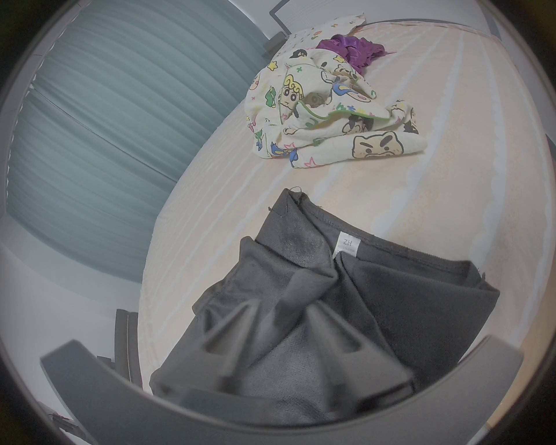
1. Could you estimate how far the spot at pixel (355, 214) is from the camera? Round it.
Approx. 12 centimeters
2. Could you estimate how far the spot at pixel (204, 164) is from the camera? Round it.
Approx. 60 centimeters
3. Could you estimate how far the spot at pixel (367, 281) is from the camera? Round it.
Approx. 9 centimeters
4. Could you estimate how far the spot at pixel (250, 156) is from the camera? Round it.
Approx. 31 centimeters
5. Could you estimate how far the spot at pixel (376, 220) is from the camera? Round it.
Approx. 11 centimeters
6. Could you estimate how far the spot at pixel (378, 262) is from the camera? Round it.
Approx. 10 centimeters
